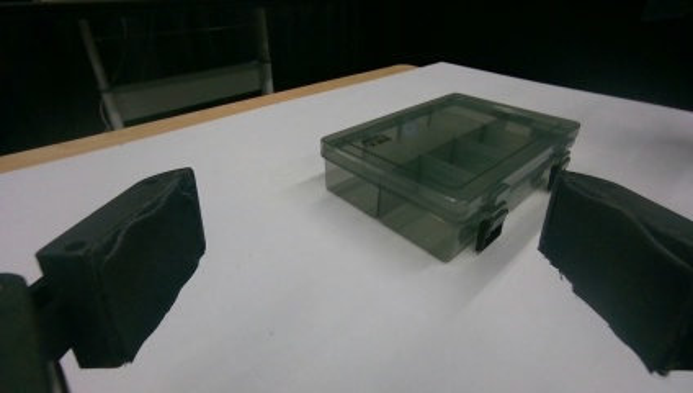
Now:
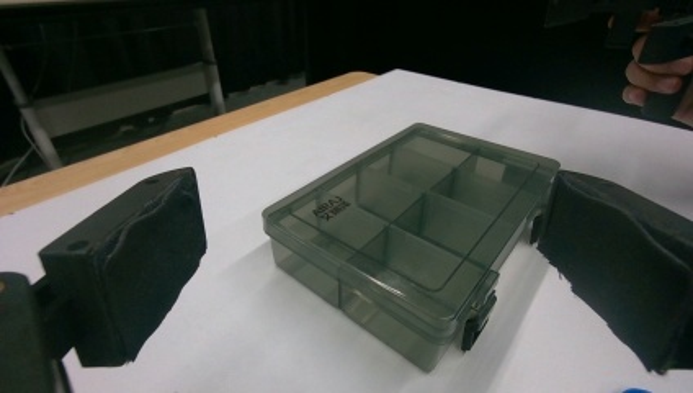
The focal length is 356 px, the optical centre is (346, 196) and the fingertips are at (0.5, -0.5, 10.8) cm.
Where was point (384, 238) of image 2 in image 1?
[419, 162]
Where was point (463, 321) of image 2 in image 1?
[478, 220]
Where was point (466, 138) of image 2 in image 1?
[496, 105]
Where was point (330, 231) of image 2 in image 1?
[375, 152]
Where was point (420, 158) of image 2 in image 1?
[455, 117]
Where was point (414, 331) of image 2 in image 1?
[435, 215]
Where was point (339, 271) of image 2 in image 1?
[380, 178]
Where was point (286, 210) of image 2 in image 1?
[340, 139]
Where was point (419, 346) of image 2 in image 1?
[442, 243]
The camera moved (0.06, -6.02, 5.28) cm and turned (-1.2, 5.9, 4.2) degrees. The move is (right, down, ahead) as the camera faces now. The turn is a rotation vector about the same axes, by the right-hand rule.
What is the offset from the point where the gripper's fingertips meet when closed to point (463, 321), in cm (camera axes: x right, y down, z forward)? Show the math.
Same point in image 1: (478, 220)
Lens distortion: small
With the camera's turn undone = (478, 220) rotated by (1.2, -5.9, -4.2) degrees = (439, 204)
Disparity in y = 204 − 321 = -117 px
Pixels from centre = 204 − 196 = 8 px
Depth = (focal length × move down − pixels from centre × move ahead) / disparity = (356 × (-6.02) − 8 × 5.28) / (-117) = (-2143.12 − 42.24) / (-117) = -2185.36 / (-117) = 18.7 cm
Right of the camera = (x − centre x) × depth / focal length = (463 − 346) × 18.7 / 356 = 6.1 cm
Down from the camera = (y − centre y) × depth / focal length = (321 − 196) × 18.7 / 356 = 6.6 cm
From the fingertips = (right, down, depth) − fingertips = (6.1, 6.6, 18.7) − (0.5, -0.5, 10.8) = (5.6, 7.1, 7.9) cm
Between the fingers? no
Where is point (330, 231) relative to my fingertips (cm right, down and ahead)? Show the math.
Same point in image 1: (375, 152)
Lens distortion: small
With the camera's turn undone = (375, 152) rotated by (1.2, -5.9, -4.2) degrees = (335, 144)
Disparity in y = 144 − 231 = -87 px
Pixels from centre = 144 − 196 = -52 px
Depth = (focal length × move down − pixels from centre × move ahead) / disparity = (356 × (-6.02) − (-52) × 5.28) / (-87) = (-2143.12 − (-274.56)) / (-87) = -1868.56 / (-87) = 21.5 cm
Right of the camera = (x − centre x) × depth / focal length = (330 − 346) × 21.5 / 356 = -1.0 cm
Down from the camera = (y − centre y) × depth / focal length = (231 − 196) × 21.5 / 356 = 2.1 cm
From the fingertips = (right, down, depth) − fingertips = (-1.0, 2.1, 21.5) − (0.5, -0.5, 10.8) = (-1.5, 2.6, 10.7) cm
Between the fingers? no
